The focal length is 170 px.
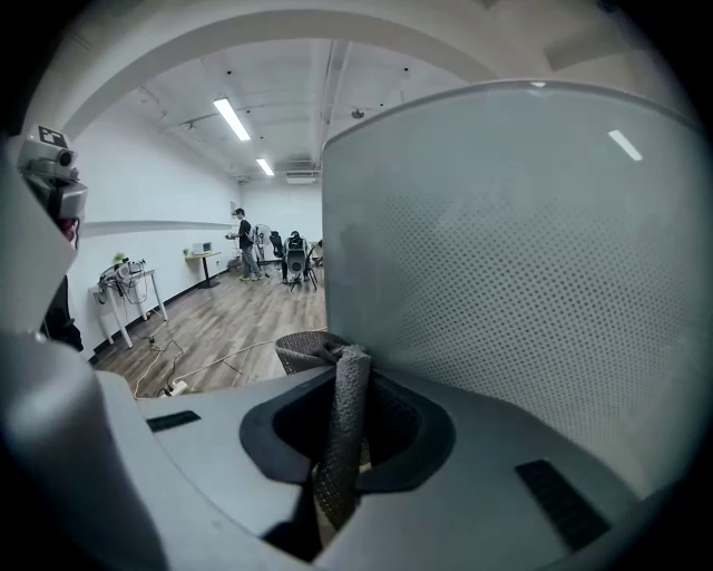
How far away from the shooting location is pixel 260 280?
3.588 m

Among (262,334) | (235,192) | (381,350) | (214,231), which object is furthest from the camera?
(235,192)

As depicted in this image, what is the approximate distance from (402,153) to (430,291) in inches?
2.42

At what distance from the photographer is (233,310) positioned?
6.885ft

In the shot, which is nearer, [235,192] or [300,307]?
[300,307]

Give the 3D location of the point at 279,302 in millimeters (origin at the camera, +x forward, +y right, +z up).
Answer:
(2426, -1182, -294)

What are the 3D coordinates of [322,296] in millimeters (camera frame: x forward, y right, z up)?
(2738, -563, -208)

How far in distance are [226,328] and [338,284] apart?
7.291ft

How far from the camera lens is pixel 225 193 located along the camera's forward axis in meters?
3.762

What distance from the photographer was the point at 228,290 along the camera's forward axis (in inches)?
113.60

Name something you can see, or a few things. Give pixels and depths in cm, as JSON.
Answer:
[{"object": "dark grey cloth", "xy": [341, 418], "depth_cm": 8.2}]

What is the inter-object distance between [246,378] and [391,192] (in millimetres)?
1490

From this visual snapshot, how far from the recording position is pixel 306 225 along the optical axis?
203.55 inches

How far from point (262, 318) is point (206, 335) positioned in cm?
69.0

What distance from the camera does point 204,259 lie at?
2983 mm

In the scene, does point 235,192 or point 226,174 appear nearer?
point 226,174

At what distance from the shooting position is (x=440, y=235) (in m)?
0.060

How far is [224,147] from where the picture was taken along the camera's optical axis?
104.17 inches
